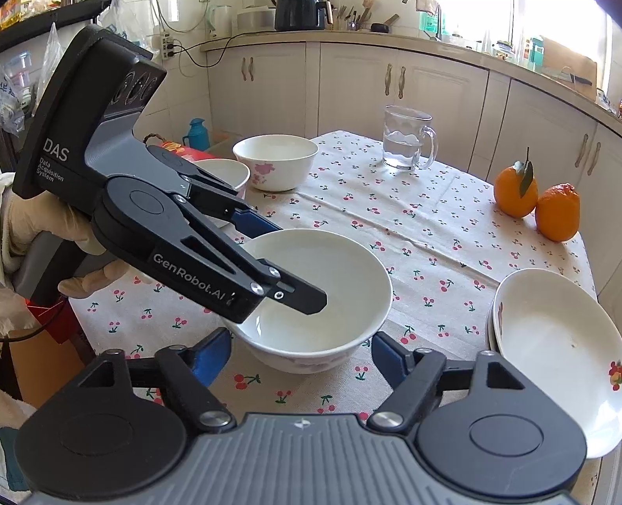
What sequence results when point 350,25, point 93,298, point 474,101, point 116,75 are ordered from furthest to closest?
1. point 350,25
2. point 474,101
3. point 93,298
4. point 116,75

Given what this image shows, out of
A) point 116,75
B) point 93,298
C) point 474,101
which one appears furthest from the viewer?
point 474,101

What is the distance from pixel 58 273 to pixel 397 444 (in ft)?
0.608

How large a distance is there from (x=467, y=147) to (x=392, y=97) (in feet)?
1.211

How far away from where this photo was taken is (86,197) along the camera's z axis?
0.306ft

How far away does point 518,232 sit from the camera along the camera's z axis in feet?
1.132

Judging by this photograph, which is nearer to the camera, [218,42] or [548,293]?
[548,293]

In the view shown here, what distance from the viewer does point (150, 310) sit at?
0.718 feet

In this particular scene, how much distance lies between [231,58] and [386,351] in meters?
1.791

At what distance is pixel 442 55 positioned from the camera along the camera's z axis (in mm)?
816

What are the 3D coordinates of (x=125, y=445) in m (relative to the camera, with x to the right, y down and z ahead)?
(-0.037, 0.038, 0.039)

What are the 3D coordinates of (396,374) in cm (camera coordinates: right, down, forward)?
(3.3, 4.6, 10.1)

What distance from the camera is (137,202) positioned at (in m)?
0.101

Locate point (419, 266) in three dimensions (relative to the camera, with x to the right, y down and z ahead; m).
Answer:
(0.107, 0.013, 0.276)

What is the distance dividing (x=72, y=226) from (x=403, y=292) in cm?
24.6

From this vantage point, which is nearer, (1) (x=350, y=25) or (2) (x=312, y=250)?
(2) (x=312, y=250)

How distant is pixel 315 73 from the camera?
3.900 feet

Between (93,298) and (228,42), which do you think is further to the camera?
(228,42)

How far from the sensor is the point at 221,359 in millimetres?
112

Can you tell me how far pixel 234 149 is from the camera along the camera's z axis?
35.1 cm

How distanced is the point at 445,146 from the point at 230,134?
1296 millimetres

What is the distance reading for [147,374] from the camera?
0.075 m

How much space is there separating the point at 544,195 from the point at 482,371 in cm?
42.2
